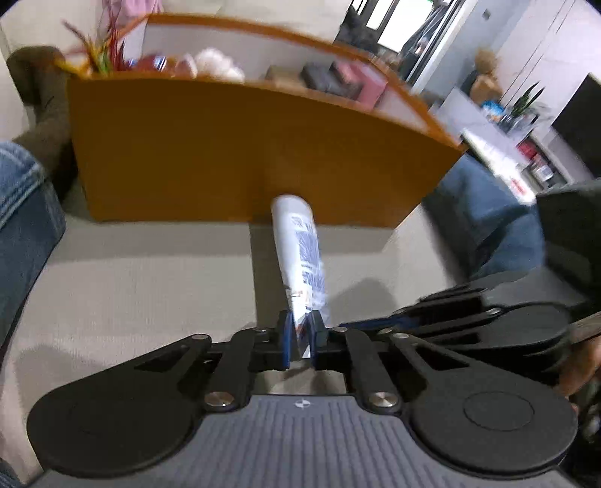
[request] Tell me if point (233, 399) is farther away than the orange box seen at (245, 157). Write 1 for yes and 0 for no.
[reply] 0
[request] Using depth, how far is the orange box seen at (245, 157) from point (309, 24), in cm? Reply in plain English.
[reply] Somewhere around 47.6 cm.
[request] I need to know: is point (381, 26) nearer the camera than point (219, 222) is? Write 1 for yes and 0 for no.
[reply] 0
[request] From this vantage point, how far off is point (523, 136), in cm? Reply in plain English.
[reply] The depth is 176.8 cm.
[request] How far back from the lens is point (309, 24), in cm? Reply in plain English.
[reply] About 43.4 cm from the camera.
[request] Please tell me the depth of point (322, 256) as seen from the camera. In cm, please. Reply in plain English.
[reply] 24.6 cm or so.
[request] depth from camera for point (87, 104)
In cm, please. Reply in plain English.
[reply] It's roughly 10.7 cm from the lens.
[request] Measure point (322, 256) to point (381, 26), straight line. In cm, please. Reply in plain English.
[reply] The distance is about 414.3 cm.
